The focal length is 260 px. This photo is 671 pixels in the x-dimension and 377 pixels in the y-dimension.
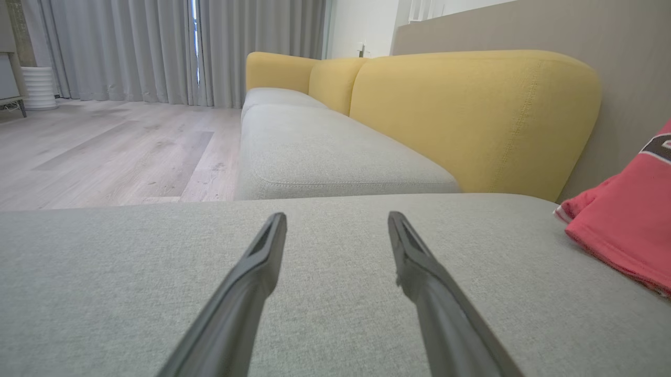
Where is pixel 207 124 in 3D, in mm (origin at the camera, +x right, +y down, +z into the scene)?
(-1146, -669, 2265)

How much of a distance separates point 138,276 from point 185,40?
352.2cm

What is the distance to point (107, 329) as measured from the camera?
151 millimetres

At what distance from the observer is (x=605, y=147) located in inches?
25.00

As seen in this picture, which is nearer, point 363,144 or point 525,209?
point 525,209

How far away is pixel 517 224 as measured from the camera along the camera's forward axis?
36.0 cm

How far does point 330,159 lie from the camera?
0.596 meters

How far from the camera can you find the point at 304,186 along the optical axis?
0.518 metres

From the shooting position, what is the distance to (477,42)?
102.5 cm

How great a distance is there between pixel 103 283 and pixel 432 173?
2.117 ft

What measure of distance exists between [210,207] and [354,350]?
0.246 m

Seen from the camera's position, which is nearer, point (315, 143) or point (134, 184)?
point (315, 143)

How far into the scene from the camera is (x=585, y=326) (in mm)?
199

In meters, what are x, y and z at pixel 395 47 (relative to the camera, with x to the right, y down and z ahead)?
(0.388, -0.986, 1.634)

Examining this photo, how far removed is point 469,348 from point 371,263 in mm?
183

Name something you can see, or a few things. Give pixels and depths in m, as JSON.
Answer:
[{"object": "wooden floor", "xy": [105, 152], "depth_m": 1.407}, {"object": "yellow backrest", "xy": [472, 115], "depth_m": 0.691}]

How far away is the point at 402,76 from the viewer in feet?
3.313

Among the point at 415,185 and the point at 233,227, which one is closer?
the point at 233,227
